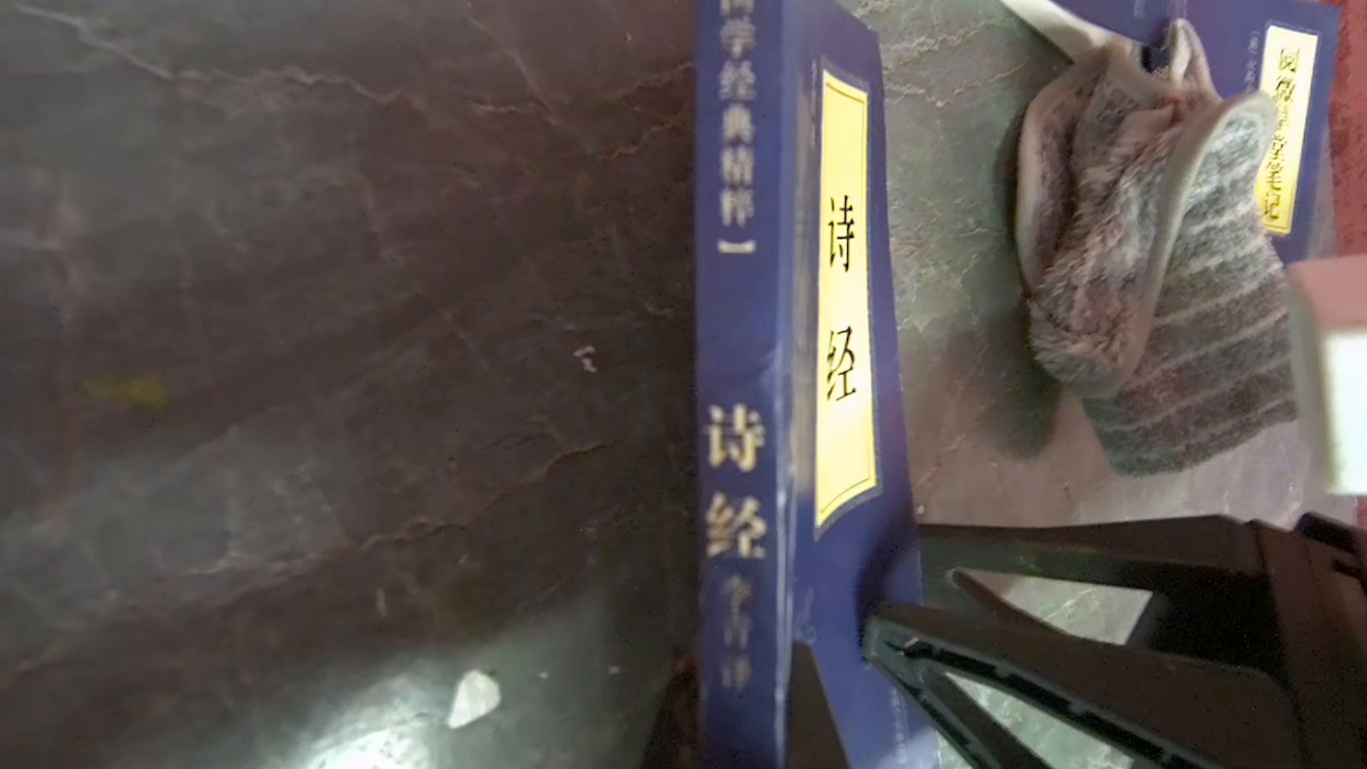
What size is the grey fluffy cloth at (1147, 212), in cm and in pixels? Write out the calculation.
True size ≈ 12.6 cm
Opposite edges: (1137, 61), (1165, 469)
Size in pixels = √((1165 − 1137)² + (469 − 61)²) = 409 px
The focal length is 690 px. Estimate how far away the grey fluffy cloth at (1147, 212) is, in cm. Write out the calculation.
Depth = focal length × true size ÷ size in pixels = 690 × 12.6 ÷ 409 = 21.3 cm
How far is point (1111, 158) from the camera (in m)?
0.22
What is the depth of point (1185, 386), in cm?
22.0
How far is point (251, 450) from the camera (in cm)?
10.2
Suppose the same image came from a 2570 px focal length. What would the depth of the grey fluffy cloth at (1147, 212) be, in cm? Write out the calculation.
Depth = focal length × true size ÷ size in pixels = 2570 × 12.6 ÷ 409 = 79.2 cm
